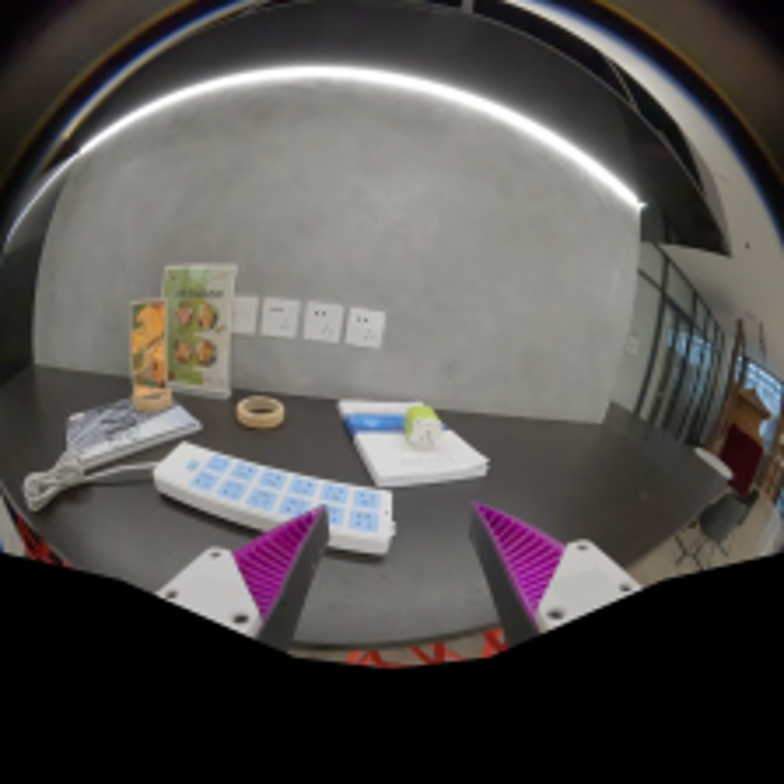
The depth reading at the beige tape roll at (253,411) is 614 millimeters.
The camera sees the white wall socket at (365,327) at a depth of 718 millimeters.
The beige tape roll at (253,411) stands 29 millimeters high.
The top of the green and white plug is 80 millimeters above the table.
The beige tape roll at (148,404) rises 40 millimeters from the table.
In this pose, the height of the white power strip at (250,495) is 40 millimeters.
